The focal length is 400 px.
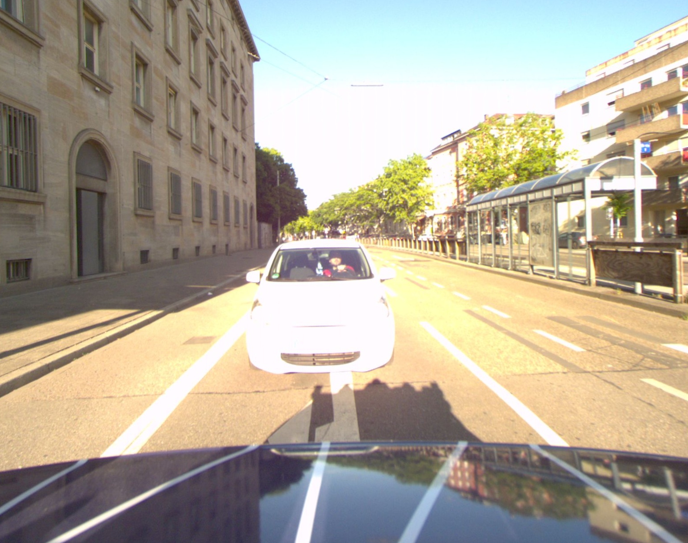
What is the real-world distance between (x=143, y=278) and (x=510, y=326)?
1250 cm

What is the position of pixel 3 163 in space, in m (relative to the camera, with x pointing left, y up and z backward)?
(7.75, 2.46, -8.66)

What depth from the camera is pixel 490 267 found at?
17.1m

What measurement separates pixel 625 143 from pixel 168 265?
38.9m

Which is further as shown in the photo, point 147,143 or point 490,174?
point 490,174

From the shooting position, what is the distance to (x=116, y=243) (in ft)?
45.1

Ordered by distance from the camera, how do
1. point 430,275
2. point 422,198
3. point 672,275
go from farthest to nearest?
point 422,198
point 430,275
point 672,275

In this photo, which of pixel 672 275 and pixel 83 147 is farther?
pixel 83 147

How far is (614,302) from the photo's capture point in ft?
27.6

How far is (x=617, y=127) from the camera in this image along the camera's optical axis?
36731mm

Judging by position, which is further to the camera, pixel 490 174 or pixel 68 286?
pixel 490 174

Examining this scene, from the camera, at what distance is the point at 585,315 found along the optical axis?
792cm

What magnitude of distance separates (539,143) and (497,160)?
4172 mm

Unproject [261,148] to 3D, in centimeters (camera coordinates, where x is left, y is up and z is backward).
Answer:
(1248, 1835, -5858)

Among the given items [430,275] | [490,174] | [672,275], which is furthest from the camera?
[490,174]

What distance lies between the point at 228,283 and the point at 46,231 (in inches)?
213

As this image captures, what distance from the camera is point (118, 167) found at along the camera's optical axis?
44.8 feet

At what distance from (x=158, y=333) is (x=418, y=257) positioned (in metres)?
19.6

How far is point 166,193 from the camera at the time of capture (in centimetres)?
1788

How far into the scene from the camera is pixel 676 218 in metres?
32.9

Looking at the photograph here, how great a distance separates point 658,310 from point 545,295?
2.67 metres

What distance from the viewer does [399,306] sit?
365 inches

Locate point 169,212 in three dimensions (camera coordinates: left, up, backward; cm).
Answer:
(821, 277, -1834)
